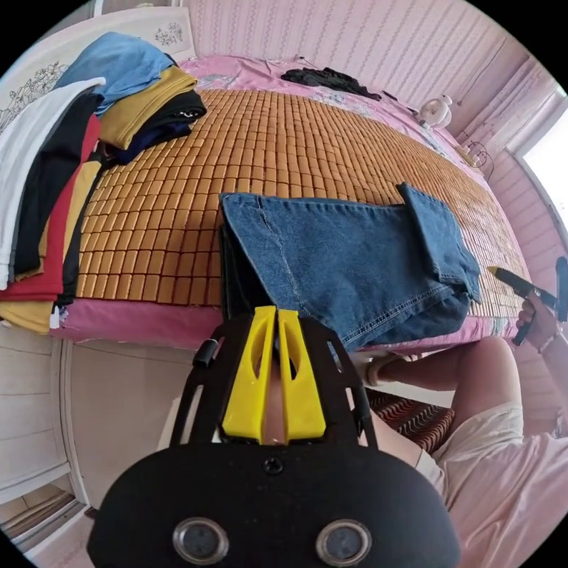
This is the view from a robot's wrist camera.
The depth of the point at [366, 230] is 326 millimeters.
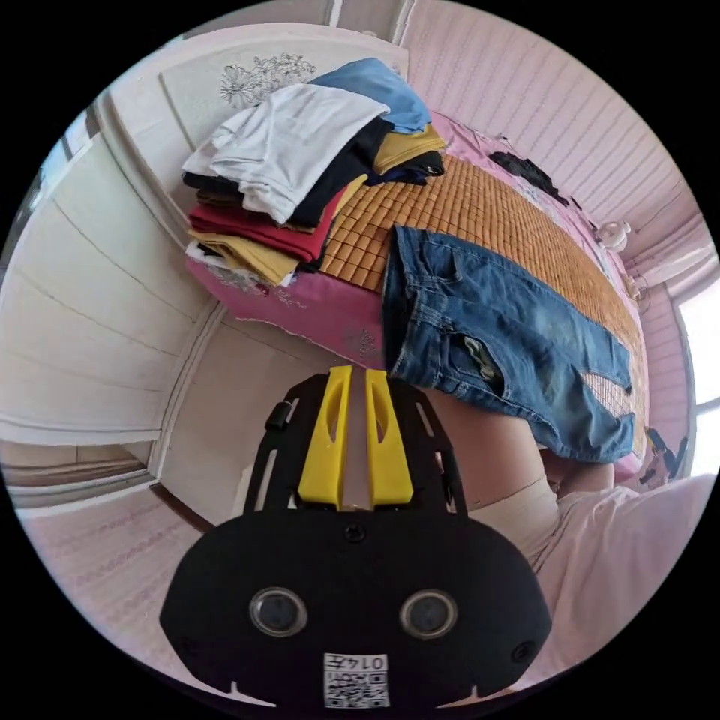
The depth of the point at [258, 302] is 515 millimeters.
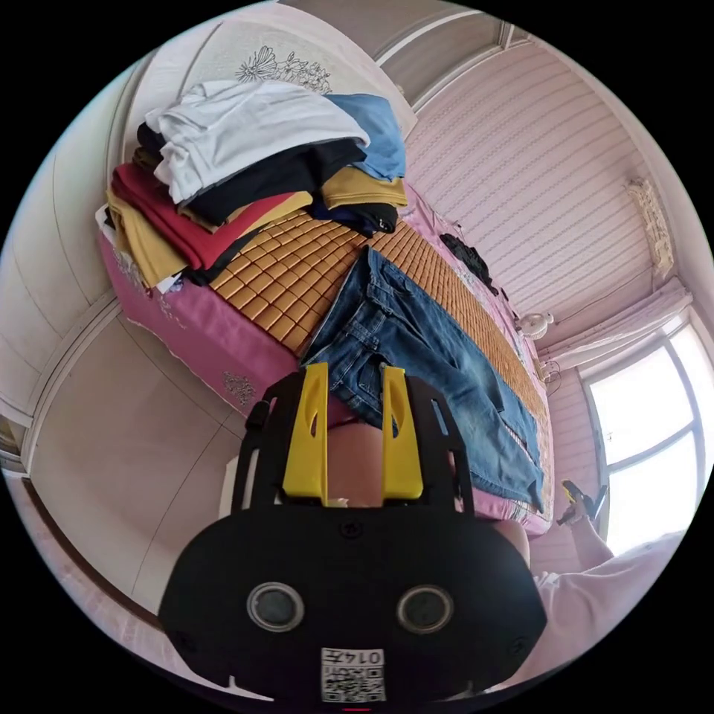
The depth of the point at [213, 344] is 266 millimeters.
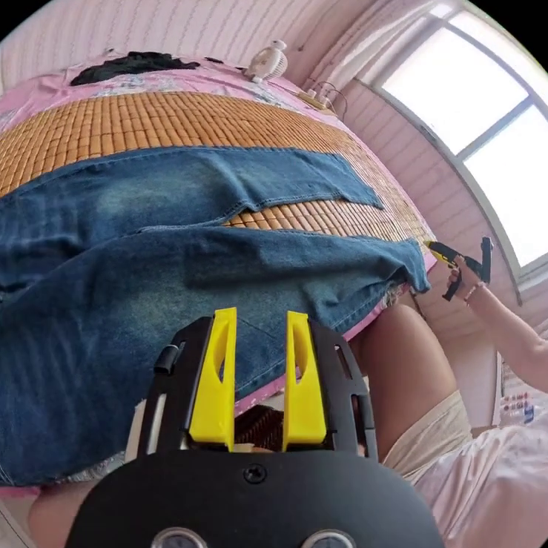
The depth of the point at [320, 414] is 60 millimeters.
